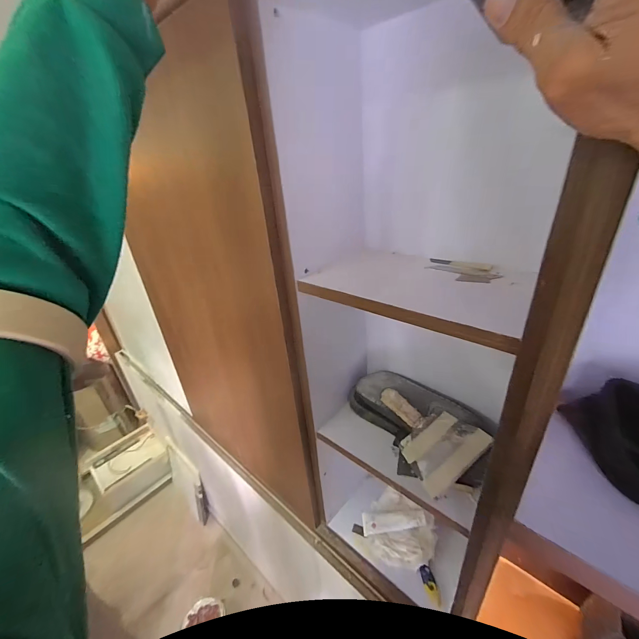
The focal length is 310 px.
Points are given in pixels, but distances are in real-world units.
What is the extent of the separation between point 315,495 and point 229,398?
0.360m

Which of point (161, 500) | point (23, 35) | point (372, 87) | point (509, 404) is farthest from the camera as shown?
point (161, 500)

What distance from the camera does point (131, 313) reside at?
1346mm

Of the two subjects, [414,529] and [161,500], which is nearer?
[414,529]

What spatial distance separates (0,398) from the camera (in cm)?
15.3

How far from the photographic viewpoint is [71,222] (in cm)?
19.0

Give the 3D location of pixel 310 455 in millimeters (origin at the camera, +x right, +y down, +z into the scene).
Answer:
(-22, 313, 712)

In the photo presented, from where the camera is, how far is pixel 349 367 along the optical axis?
28.86 inches

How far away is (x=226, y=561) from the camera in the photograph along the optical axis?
1474mm

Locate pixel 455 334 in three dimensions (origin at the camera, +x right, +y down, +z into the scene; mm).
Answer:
(161, 18, 364)

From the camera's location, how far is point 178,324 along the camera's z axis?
3.082 feet

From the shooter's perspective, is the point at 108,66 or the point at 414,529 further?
the point at 414,529

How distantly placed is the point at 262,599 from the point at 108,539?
80.5 centimetres

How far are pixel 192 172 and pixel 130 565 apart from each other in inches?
71.86

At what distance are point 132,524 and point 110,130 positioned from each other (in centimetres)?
202.0

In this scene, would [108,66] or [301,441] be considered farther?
[301,441]

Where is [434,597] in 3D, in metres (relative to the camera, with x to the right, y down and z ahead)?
(0.260, 0.627, 0.695)

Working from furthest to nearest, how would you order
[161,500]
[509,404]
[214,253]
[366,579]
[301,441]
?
[161,500] > [366,579] > [301,441] > [214,253] > [509,404]

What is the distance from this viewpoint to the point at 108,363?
2.377 m

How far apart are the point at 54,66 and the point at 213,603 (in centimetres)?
156.4

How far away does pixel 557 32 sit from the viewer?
0.144 m

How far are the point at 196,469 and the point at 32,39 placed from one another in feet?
5.344

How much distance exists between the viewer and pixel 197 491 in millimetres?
1554
